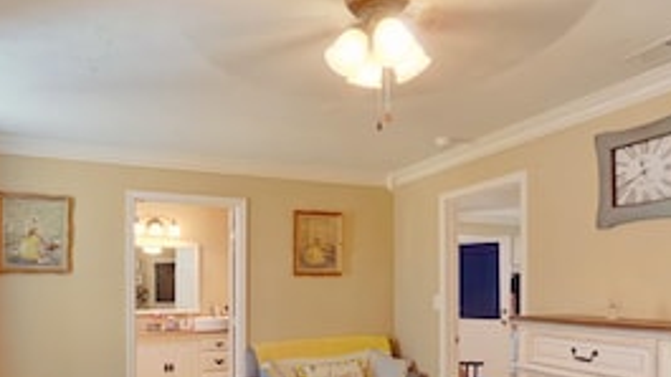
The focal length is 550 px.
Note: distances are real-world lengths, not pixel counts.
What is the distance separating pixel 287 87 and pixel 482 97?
1005 mm

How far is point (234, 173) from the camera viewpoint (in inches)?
172

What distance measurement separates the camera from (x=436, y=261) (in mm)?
4300

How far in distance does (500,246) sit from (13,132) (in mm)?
5659

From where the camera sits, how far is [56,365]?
3.56 metres

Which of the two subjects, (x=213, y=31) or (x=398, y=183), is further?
(x=398, y=183)

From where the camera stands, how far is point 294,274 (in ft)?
14.8

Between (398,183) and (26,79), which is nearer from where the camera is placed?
(26,79)

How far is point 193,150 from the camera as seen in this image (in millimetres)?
4007

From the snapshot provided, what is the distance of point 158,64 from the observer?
2491mm

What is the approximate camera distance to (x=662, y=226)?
8.73 ft

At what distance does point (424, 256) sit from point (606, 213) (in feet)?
5.77

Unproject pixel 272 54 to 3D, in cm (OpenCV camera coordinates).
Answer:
(-28, -52, 239)

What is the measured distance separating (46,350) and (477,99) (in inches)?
125

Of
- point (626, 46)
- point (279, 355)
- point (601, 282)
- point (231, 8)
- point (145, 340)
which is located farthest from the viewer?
point (145, 340)

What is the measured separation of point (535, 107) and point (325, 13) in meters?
1.60

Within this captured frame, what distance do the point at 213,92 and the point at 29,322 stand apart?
2157 millimetres

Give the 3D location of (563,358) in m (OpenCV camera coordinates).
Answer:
(1.05, 0.81, 2.53)

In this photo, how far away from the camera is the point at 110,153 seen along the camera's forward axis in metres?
3.93

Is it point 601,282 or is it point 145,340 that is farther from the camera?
point 145,340

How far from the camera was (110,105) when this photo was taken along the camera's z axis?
3009 mm

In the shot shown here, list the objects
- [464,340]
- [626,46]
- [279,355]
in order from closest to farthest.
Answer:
1. [626,46]
2. [279,355]
3. [464,340]

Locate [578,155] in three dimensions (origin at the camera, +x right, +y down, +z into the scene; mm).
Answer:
(1295, -133, 3155)
